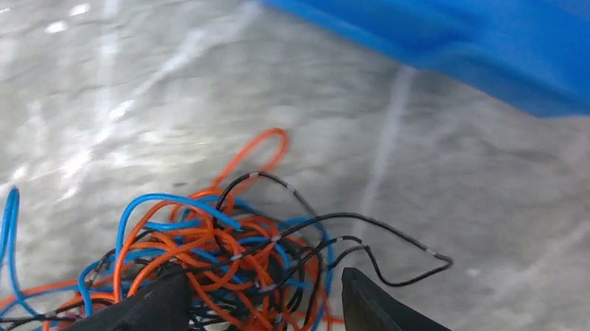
Left or right: which way must the jaws travel to line up with the blue two-part bin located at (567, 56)? Answer: My answer: right.
